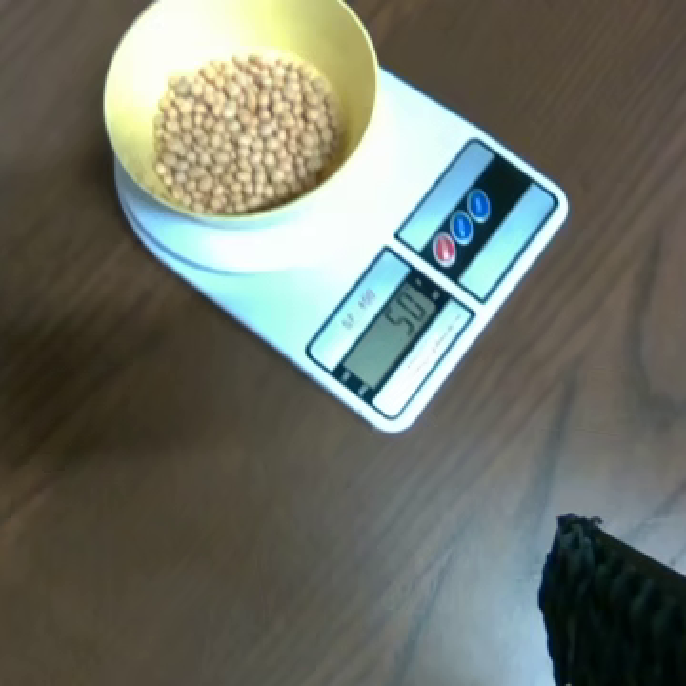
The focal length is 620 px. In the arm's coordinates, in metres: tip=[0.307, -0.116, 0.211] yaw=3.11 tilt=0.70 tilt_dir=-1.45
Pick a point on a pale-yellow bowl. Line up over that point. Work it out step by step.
Pale-yellow bowl: at (189, 31)
Spot straight below the gripper: (311, 516)
Error right in the image ~ -0.052 m
Error up in the image ~ 0.222 m
Image right, in the arm's axes = (cos(yaw), sin(yaw)) = (cos(3.11), sin(3.11)) = (-1.000, 0.032)
Image up, in the arm's axes = (-sin(yaw), cos(yaw)) = (-0.032, -1.000)
Move = error right * image right + error up * image up = -0.052 * (-1.000, 0.032) + 0.222 * (-0.032, -1.000) = (0.045, -0.224) m
Target = tip + move = (0.307, -0.116) + (0.045, -0.224) = (0.352, -0.340) m
Length of the move = sqrt(0.045**2 + (-0.224)**2) = 0.228 m
Lined up to begin with (within 0.02 m)? 0.228 >= 0.02, so no
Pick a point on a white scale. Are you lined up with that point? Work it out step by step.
White scale: at (372, 284)
Spot straight below the gripper: (311, 516)
Error right in the image ~ 0.032 m
Error up in the image ~ 0.111 m
Image right, in the arm's axes = (cos(yaw), sin(yaw)) = (cos(3.11), sin(3.11)) = (-1.000, 0.032)
Image up, in the arm's axes = (-sin(yaw), cos(yaw)) = (-0.032, -1.000)
Move = error right * image right + error up * image up = 0.032 * (-1.000, 0.032) + 0.111 * (-0.032, -1.000) = (-0.036, -0.110) m
Target = tip + move = (0.307, -0.116) + (-0.036, -0.110) = (0.271, -0.226) m
Length of the move = sqrt((-0.036)**2 + (-0.110)**2) = 0.116 m
Lined up (within 0.02 m)? 0.116 >= 0.02, so no
